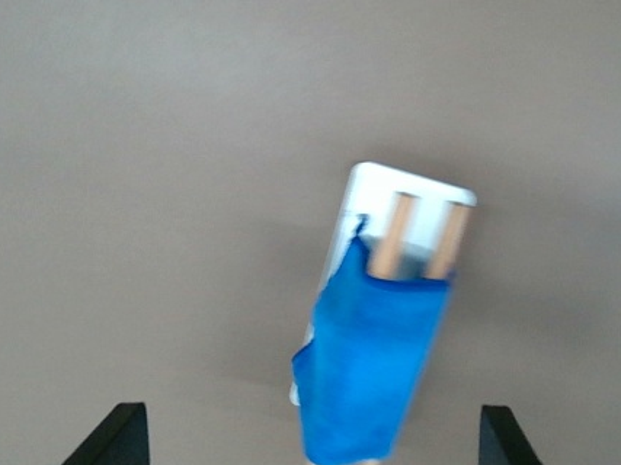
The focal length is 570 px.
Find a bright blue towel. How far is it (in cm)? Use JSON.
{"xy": [355, 374], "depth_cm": 39.8}
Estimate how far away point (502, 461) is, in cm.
12.6
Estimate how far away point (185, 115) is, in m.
0.50
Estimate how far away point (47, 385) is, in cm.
54.6
